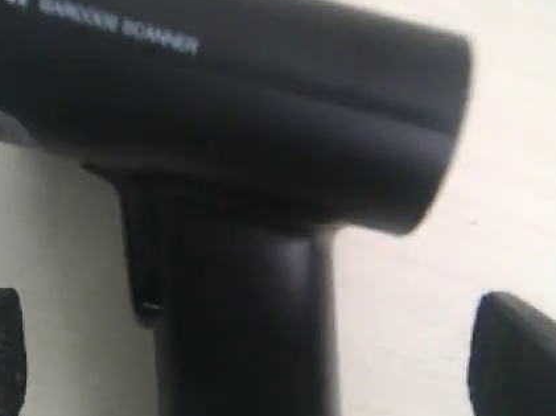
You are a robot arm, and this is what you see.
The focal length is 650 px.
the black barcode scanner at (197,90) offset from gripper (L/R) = left by 1.0 centimeters
